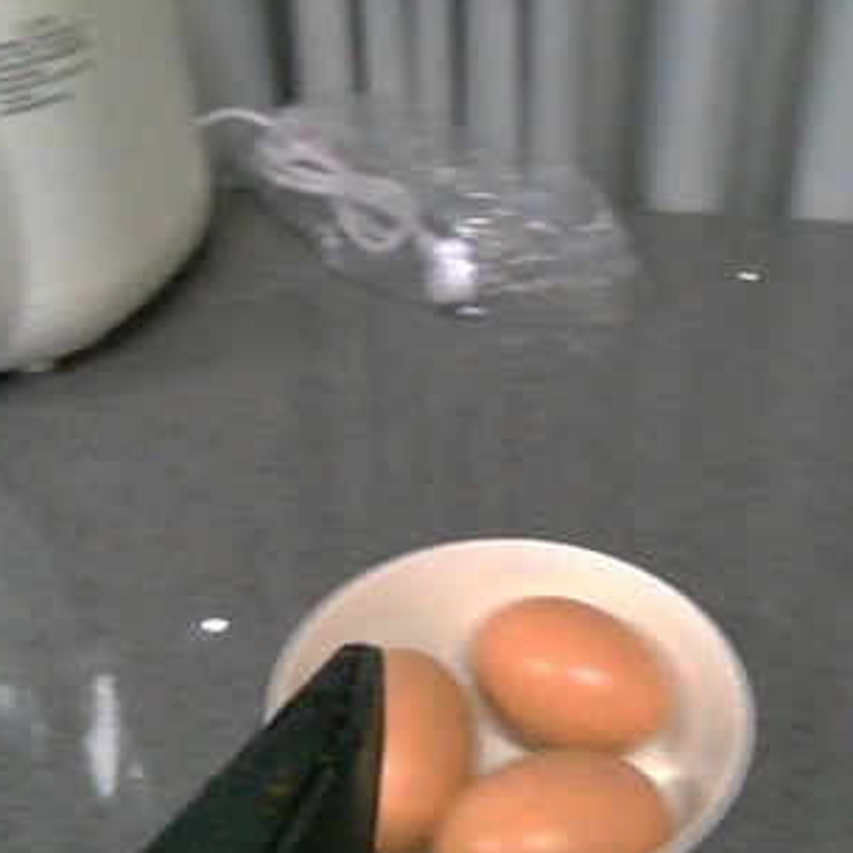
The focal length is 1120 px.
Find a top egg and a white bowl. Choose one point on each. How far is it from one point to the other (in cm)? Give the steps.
Top egg: pixel (569, 675), depth ~ 29.4 cm
White bowl: pixel (420, 599), depth ~ 31.9 cm
Difference in the image plane ~ 4.4 cm
Depth difference = 31.9 - 29.4 = 2.5 cm
Total distance = sqrt(difference in the image plane**2 + depth difference**2) = sqrt(4.4**2 + 2.5**2) = 5.1 cm
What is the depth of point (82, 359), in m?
0.51
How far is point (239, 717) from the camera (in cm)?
33.0
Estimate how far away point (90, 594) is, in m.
0.38
